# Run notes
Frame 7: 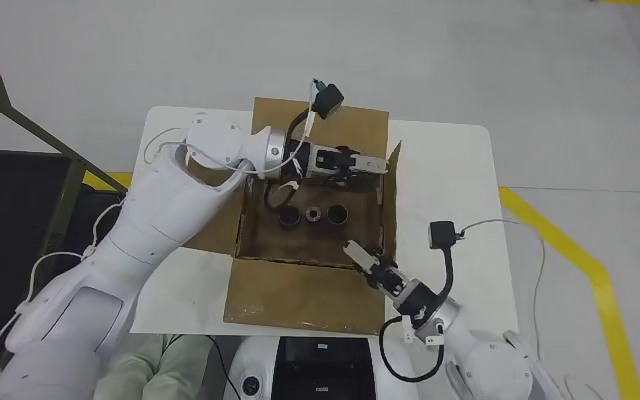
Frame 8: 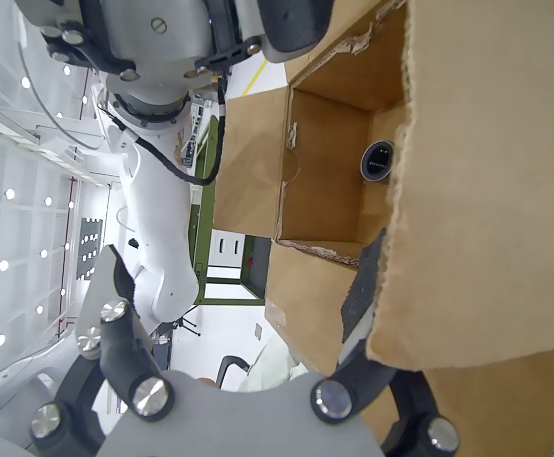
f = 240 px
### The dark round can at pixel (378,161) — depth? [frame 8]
The distance from the camera to the dark round can at pixel (378,161) is 33 centimeters.

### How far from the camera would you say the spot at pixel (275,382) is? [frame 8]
The spot at pixel (275,382) lies at roughly 70 centimeters from the camera.

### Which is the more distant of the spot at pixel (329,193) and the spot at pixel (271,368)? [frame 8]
Between the spot at pixel (271,368) and the spot at pixel (329,193), the one that lies farther from the camera is the spot at pixel (271,368).

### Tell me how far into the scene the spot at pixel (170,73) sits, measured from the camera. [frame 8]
The distance from the camera to the spot at pixel (170,73) is 13 centimeters.

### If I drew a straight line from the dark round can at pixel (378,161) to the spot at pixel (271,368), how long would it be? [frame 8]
The direct distance between the dark round can at pixel (378,161) and the spot at pixel (271,368) works out to 68 centimeters.

